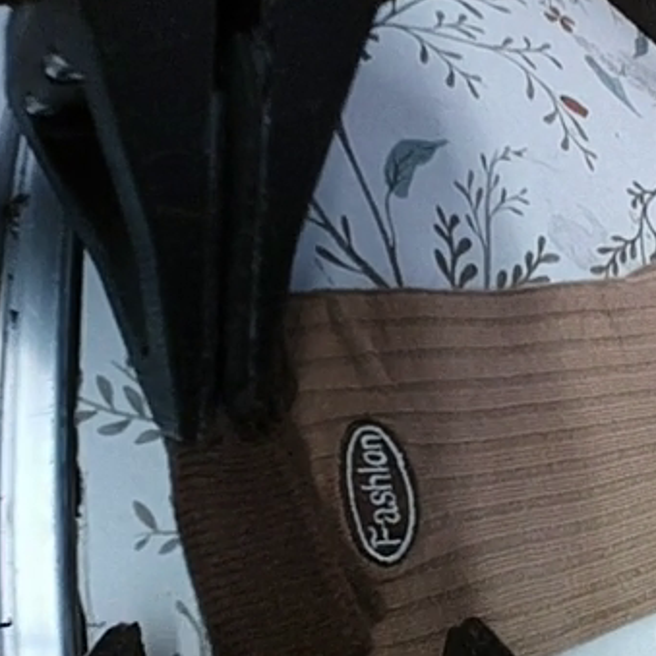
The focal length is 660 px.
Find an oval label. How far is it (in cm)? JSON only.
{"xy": [376, 478], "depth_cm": 12.2}
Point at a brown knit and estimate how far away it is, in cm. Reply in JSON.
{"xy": [647, 436], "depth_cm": 14.0}
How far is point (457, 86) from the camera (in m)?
0.191
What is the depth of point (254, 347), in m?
0.103
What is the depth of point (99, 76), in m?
0.077
